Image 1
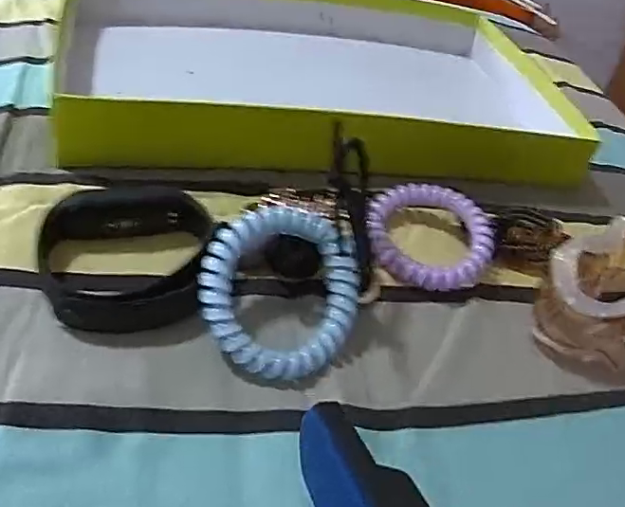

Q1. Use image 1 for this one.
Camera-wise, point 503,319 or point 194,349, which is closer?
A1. I'd say point 194,349.

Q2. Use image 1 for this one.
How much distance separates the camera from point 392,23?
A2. Looks like 0.365 m.

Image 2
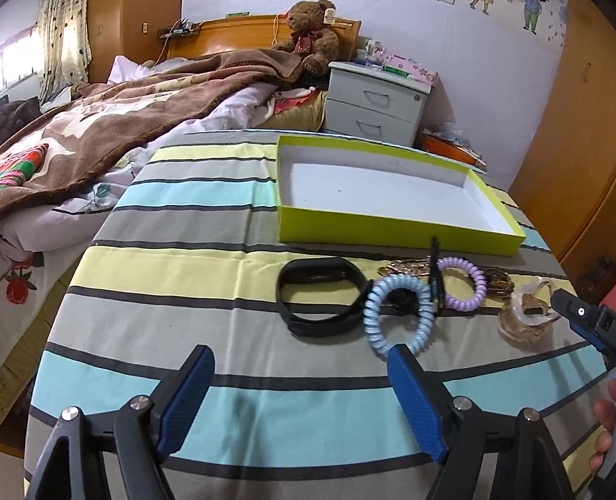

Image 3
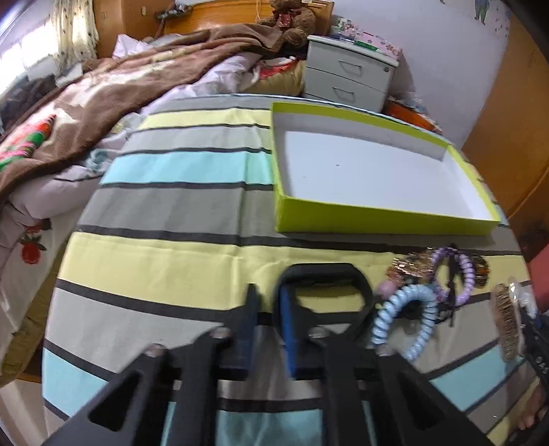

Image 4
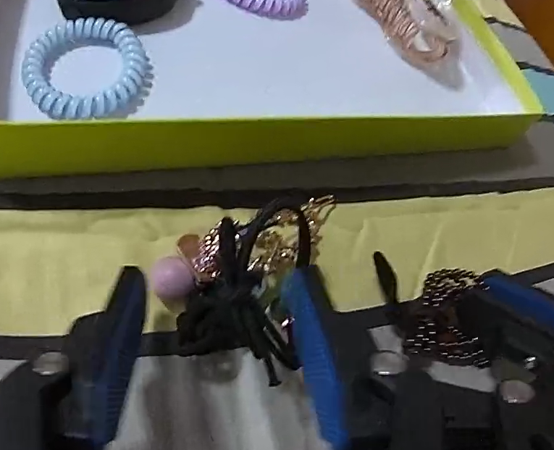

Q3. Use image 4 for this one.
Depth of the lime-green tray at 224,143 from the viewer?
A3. That's 0.149 m.

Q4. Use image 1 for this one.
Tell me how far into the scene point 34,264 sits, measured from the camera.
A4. 0.179 m, roughly.

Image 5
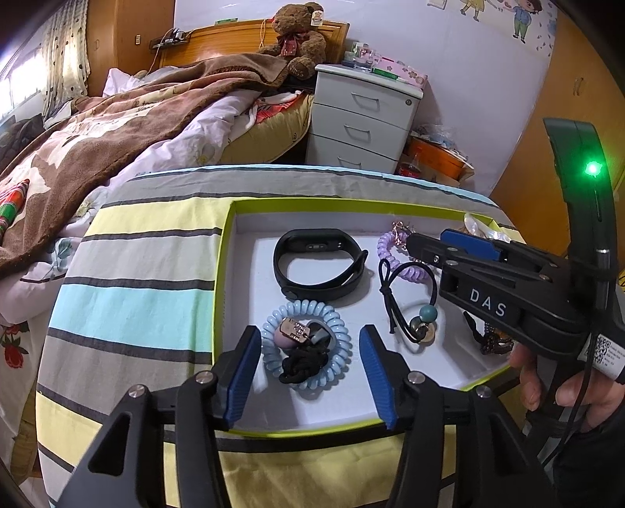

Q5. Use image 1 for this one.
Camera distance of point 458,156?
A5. It's 0.264 m away.

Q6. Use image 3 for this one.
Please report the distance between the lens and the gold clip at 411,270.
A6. 0.128 m from the camera.

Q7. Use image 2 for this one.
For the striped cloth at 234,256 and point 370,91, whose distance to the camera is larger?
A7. Point 370,91.

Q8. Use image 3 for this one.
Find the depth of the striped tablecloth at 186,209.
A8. Looks like 0.154 m.

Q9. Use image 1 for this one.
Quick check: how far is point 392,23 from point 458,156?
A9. Around 0.147 m, point to point.

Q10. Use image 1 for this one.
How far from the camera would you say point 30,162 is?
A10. Point 30,162 sits about 0.213 m away.

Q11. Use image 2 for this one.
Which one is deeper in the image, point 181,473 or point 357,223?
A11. Point 357,223 is further.

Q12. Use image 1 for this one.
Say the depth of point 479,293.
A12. 0.226 m or so.

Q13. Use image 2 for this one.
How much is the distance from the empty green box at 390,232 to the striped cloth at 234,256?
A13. ~0.124 m

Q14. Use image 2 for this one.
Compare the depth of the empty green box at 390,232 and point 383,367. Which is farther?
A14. The empty green box at 390,232, by depth.

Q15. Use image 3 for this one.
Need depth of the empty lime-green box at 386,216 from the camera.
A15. I'd say 0.137 m.

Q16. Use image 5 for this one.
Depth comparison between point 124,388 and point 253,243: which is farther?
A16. Point 253,243 is deeper.

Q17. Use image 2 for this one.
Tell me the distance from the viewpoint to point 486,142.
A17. Looks like 1.113 m.

